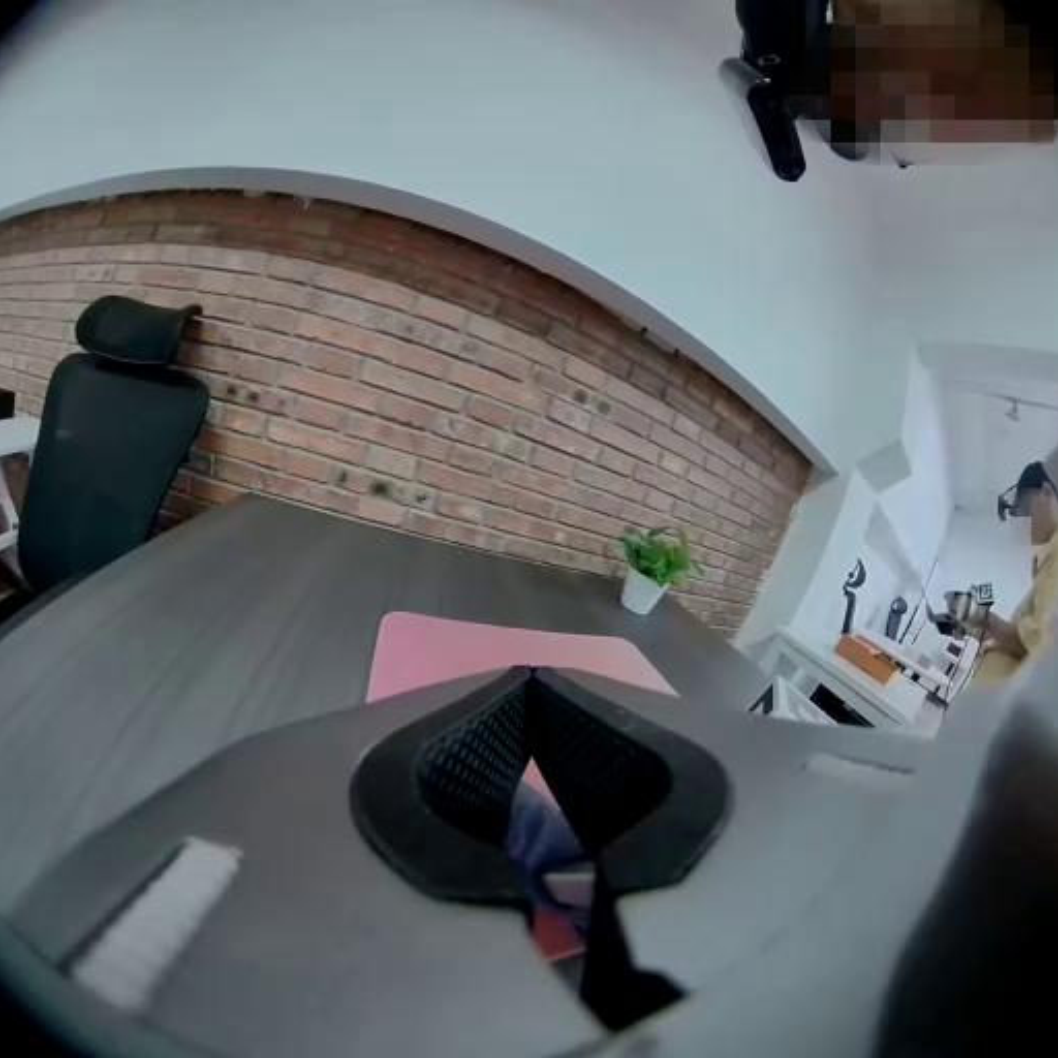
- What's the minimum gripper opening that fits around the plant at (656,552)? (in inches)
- Roughly 5.6in
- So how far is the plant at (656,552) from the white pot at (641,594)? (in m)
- Roughly 0.107m
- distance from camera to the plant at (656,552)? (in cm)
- Roughly 72.7cm
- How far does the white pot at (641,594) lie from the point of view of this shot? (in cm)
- Roughly 71.9cm
